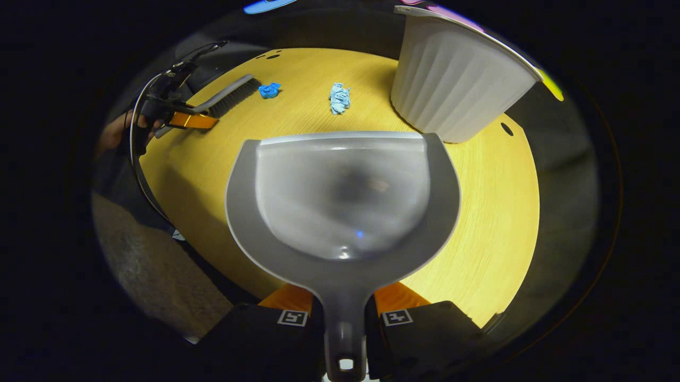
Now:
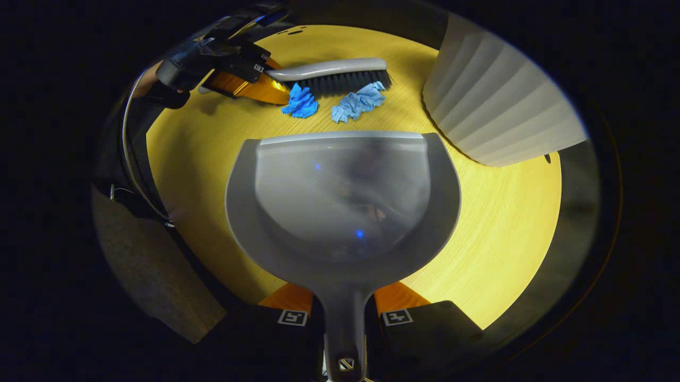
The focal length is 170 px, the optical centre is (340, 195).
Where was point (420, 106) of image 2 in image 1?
[391, 110]
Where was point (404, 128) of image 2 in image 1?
[381, 126]
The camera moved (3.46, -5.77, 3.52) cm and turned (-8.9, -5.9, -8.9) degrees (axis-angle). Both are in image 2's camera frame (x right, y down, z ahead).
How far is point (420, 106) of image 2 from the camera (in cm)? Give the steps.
In image 1: (391, 110)
Lens distortion: too large to triangulate
Depth ≈ 19.1 cm
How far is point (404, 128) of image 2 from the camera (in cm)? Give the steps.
In image 1: (381, 126)
Lens distortion: too large to triangulate
Depth ≈ 18.7 cm
